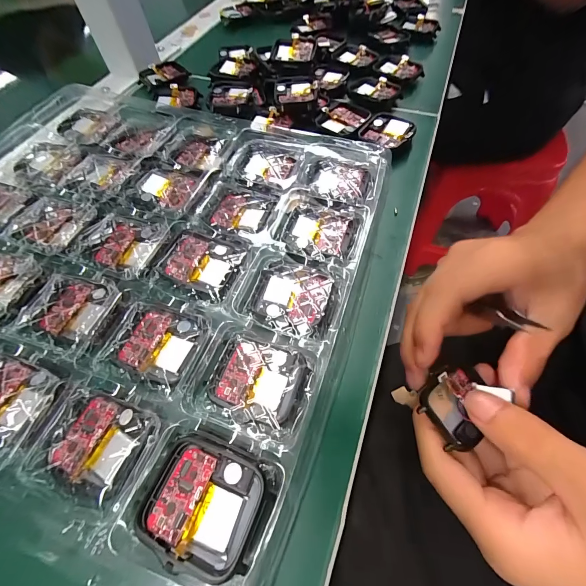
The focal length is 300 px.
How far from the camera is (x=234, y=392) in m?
0.146

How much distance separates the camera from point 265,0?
370 millimetres

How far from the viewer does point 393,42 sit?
331 millimetres

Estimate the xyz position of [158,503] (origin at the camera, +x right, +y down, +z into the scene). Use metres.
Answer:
(-0.052, 0.081, 0.117)

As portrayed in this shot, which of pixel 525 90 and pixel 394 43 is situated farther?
pixel 525 90

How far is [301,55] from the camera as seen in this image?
0.954 feet

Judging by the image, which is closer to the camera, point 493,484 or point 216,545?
point 216,545

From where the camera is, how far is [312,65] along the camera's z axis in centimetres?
28.5

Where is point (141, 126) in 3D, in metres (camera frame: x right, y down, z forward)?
(-0.129, -0.142, 0.259)

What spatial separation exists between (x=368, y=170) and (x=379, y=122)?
6.8cm

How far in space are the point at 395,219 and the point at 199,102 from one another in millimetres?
220

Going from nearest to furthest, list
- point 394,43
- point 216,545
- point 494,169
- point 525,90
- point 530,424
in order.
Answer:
point 216,545
point 530,424
point 394,43
point 525,90
point 494,169

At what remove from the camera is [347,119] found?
259mm

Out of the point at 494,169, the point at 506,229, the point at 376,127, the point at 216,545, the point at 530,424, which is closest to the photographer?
the point at 216,545

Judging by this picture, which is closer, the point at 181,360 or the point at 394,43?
the point at 181,360

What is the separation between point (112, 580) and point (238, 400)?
0.236ft

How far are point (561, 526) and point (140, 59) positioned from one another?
0.468 meters

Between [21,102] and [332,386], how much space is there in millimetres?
1307

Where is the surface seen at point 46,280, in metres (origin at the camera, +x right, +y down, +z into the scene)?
(-0.140, -0.007, 0.173)

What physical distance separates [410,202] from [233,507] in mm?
208

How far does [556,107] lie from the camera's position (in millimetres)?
612

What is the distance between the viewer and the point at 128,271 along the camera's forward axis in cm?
17.2

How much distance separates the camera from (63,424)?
0.447 feet
